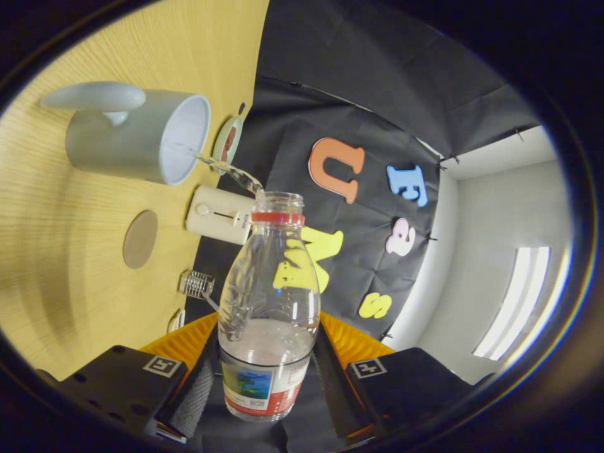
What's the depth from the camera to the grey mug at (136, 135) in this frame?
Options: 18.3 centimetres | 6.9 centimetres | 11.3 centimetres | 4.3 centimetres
6.9 centimetres
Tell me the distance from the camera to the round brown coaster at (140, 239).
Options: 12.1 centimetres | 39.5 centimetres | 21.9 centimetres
21.9 centimetres
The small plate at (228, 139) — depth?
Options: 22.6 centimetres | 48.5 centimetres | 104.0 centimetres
48.5 centimetres
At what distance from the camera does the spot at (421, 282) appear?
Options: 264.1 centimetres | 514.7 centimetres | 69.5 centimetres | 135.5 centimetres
135.5 centimetres
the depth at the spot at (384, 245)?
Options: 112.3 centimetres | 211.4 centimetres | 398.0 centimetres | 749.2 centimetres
112.3 centimetres
